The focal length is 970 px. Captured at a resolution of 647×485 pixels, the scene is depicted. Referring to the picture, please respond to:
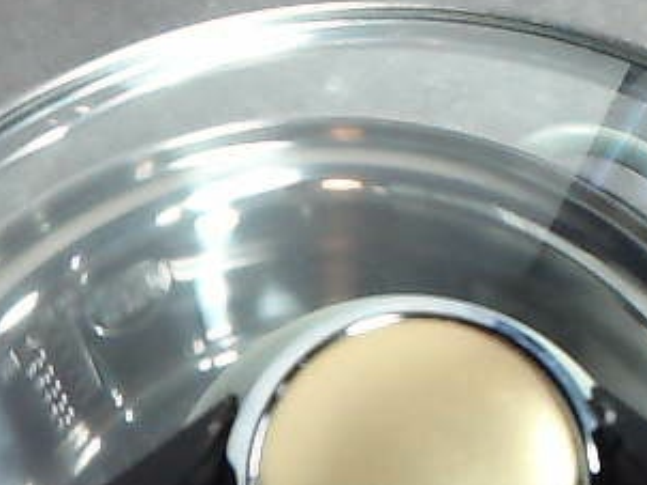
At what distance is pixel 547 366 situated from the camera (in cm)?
11.5

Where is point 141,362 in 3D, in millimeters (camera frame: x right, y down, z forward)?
(-36, 24, 199)

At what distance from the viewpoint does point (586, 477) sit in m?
0.110

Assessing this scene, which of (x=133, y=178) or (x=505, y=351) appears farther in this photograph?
(x=133, y=178)

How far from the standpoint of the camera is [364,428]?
11.1cm

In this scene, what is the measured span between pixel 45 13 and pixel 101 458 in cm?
37.0

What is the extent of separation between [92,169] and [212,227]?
0.026 metres

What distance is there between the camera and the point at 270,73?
0.686 feet

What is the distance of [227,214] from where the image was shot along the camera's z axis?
0.203 meters

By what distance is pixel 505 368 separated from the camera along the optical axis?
0.113 metres

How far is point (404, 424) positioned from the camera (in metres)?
0.110

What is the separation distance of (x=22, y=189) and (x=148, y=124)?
2.7cm

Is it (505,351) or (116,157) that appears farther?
(116,157)

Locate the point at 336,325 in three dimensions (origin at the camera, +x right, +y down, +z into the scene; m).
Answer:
(0.002, 0.010, 0.118)

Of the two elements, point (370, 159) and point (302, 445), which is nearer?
point (302, 445)

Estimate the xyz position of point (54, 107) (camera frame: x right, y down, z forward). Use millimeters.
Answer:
(-53, -27, 198)

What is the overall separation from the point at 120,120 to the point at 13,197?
2.6cm

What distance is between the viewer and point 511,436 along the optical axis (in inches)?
4.29

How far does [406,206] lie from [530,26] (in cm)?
5.3

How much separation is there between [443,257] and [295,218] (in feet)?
0.105

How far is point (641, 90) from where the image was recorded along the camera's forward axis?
8.34 inches
